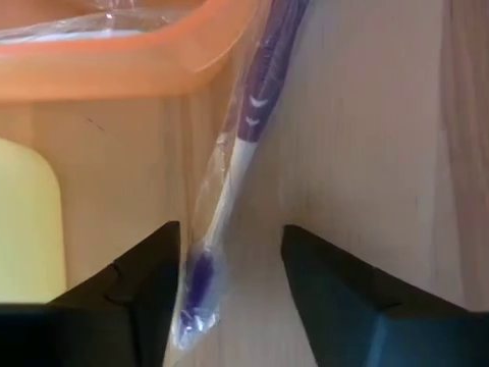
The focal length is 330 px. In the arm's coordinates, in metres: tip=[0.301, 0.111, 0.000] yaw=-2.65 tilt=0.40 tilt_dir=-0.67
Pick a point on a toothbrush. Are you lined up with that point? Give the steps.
Toothbrush: pixel (229, 194)
Going straight down, the gripper lands at: (235, 243)
Error right in the image ≈ -0.001 m
Error up in the image ≈ 0.017 m
Image right, in the arm's axes = (cos(yaw), sin(yaw)) = (cos(-2.65), sin(-2.65)) = (-0.882, -0.472)
Image up, in the arm's axes = (-sin(yaw), cos(yaw)) = (0.472, -0.882)
Move = error right × image right + error up × image up = -0.001 × (-0.882, -0.472) + 0.017 × (0.472, -0.882) = (0.009, -0.015) m
Target = tip + move = (0.301, 0.111) + (0.009, -0.015) = (0.310, 0.096) m
Distance to move = √(0.009² + (-0.015)²) = 0.017 m
Lined up (within 0.02 m)? 0.017 < 0.02, so yes
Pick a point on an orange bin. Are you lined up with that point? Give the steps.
Orange bin: pixel (80, 71)
Going straight down, the gripper lands at: (235, 243)
Error right in the image ≈ -0.043 m
Error up in the image ≈ 0.053 m
Image right, in the arm's axes = (cos(yaw), sin(yaw)) = (cos(-2.65), sin(-2.65)) = (-0.882, -0.472)
Image up, in the arm's axes = (-sin(yaw), cos(yaw)) = (0.472, -0.882)
Move = error right × image right + error up × image up = -0.043 × (-0.882, -0.472) + 0.053 × (0.472, -0.882) = (0.063, -0.026) m
Target = tip + move = (0.301, 0.111) + (0.063, -0.026) = (0.364, 0.085) m
Distance to move = √(0.063² + (-0.026)²) = 0.068 m
Lined up (within 0.02 m)? 0.068 ≥ 0.02, so no
